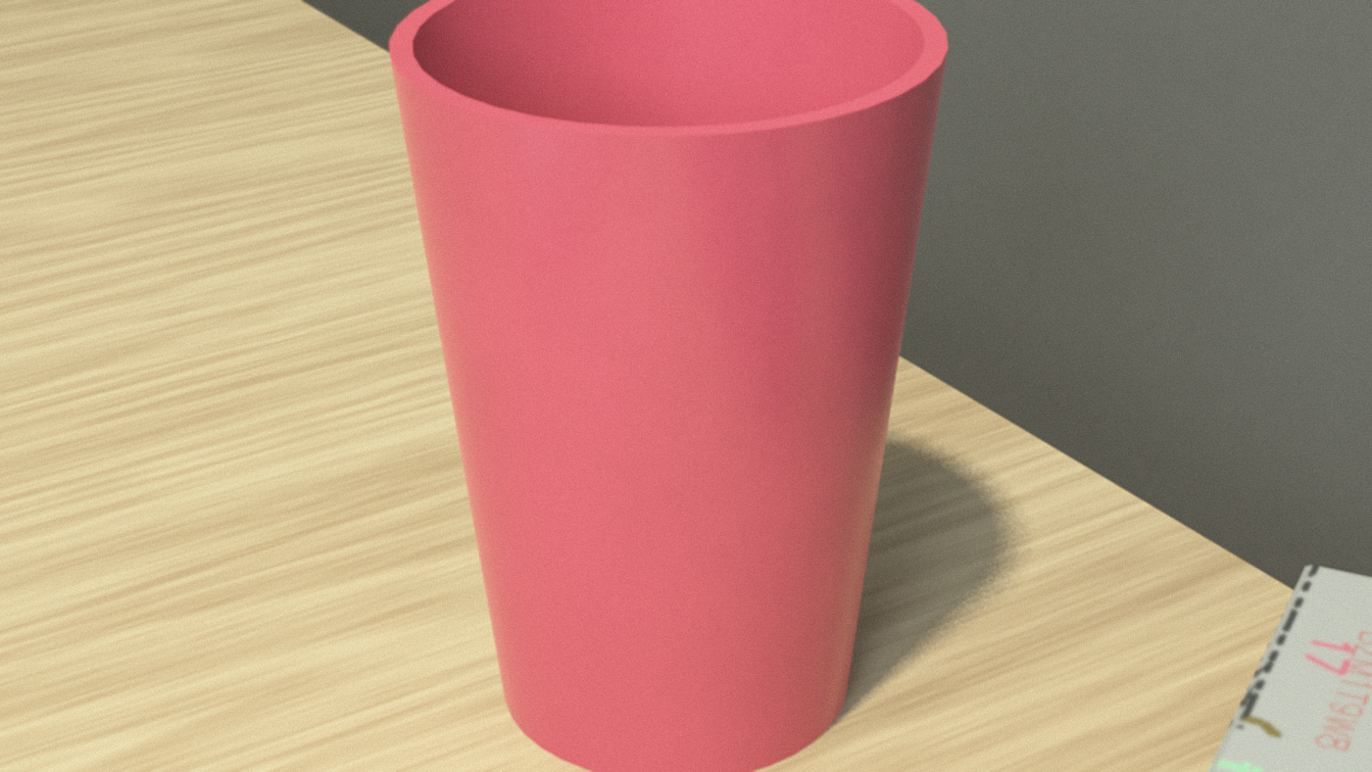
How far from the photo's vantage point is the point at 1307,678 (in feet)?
0.792

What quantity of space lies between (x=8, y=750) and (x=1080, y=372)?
43.4 cm

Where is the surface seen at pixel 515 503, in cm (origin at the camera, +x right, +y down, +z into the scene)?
(-2.3, 1.6, 33.5)

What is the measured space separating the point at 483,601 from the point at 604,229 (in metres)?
0.108

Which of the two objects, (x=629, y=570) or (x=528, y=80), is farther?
(x=528, y=80)

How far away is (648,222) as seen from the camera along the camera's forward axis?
0.302 m

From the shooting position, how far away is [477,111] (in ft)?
0.994

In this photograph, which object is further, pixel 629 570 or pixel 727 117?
pixel 727 117

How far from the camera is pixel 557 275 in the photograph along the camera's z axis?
1.014ft

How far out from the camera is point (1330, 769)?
0.228 m

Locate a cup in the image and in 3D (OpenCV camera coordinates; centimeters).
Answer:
(670, 346), at (-0.2, -0.5, 31.1)

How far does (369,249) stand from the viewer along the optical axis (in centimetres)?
52.2

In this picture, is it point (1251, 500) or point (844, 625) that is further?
point (1251, 500)

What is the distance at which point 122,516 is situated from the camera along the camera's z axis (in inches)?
16.53

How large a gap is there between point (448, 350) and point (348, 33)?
13.05 inches

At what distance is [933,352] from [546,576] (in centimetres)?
46.7

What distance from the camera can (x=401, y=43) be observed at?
32.6 cm

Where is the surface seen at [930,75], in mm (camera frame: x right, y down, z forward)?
(31, -39, 314)
